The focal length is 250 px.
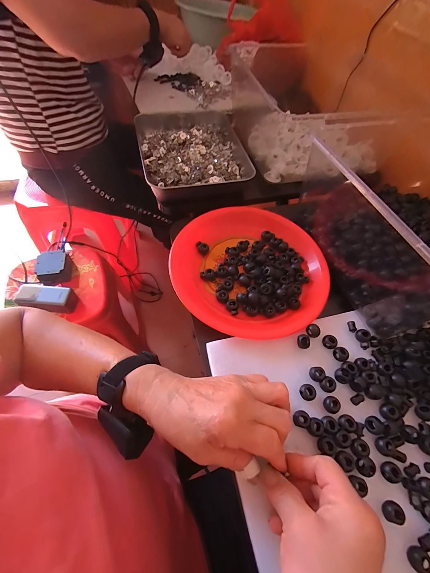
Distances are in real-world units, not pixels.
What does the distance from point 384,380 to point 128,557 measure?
12.52 inches

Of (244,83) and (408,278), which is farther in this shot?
(244,83)

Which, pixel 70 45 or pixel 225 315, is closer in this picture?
pixel 225 315

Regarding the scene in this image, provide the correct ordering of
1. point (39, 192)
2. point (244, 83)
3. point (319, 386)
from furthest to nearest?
1. point (39, 192)
2. point (244, 83)
3. point (319, 386)

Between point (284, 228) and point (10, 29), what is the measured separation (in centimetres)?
65.7

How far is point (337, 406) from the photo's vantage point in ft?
0.89

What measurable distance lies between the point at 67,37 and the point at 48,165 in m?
0.28

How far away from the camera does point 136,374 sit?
0.833 ft

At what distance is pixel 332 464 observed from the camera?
206 millimetres

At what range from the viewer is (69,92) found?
2.023ft

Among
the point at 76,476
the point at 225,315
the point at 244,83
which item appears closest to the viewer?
the point at 76,476

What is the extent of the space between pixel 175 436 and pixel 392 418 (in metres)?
0.24

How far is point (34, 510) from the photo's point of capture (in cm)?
17.7

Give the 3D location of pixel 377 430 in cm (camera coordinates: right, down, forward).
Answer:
(17.3, 15.3, 26.1)

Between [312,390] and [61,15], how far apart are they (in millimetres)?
756

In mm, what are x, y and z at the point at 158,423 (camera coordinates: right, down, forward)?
(-53, 128, 230)

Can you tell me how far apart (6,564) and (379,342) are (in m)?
0.40

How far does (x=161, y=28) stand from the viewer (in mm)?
593

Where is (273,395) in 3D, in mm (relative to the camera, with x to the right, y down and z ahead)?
(57, 106, 240)

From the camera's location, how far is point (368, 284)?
1.123ft

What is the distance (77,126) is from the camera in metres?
0.65

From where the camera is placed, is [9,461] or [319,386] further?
[319,386]

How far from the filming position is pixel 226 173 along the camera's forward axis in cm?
47.7
